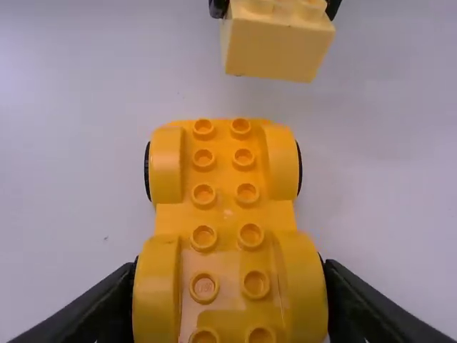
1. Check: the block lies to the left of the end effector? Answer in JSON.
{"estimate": false}
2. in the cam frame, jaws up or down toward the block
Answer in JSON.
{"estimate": "up"}
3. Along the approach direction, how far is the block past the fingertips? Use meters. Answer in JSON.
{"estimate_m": 0.027}
